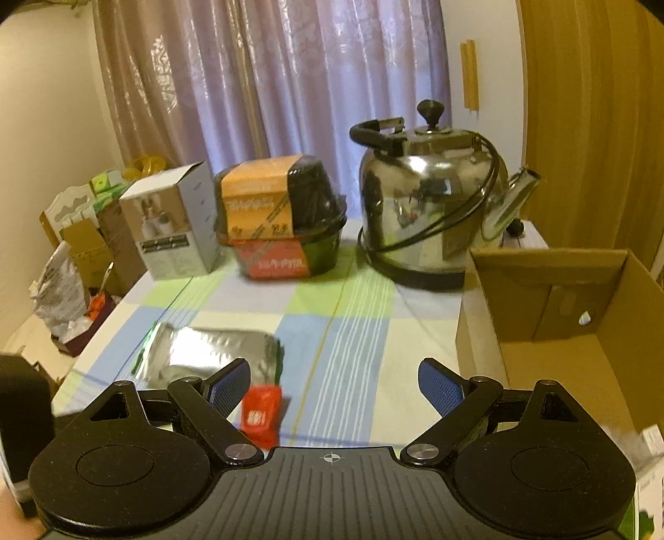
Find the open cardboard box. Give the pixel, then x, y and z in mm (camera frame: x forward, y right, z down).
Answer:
(560,332), at (300, 276, 54)

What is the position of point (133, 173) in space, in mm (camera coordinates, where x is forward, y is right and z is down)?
(1186, -945, -549)

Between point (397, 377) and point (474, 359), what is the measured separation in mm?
102

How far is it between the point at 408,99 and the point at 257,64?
675mm

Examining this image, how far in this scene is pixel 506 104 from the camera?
1.653 ft

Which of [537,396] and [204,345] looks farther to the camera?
[204,345]

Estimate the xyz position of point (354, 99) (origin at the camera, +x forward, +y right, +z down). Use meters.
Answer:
(1.169, 0.094, -0.820)

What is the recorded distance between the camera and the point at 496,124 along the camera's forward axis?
1.934 ft

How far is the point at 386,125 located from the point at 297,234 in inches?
8.51

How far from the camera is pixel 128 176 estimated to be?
3.749 ft

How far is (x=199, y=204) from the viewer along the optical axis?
499 mm

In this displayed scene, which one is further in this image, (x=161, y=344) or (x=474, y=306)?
(x=161, y=344)

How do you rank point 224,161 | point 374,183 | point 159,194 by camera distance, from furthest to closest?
point 224,161, point 159,194, point 374,183

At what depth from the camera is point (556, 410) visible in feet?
0.216

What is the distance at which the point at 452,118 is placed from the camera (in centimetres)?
107.4

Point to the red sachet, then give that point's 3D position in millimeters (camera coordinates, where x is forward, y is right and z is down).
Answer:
(260,413), at (286, -71, 124)

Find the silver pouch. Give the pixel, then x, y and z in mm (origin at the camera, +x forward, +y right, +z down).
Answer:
(208, 353), at (324, -140, 73)

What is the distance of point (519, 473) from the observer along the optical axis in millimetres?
43

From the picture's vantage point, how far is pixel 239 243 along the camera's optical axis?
42.6 cm

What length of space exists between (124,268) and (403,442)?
46.69 inches
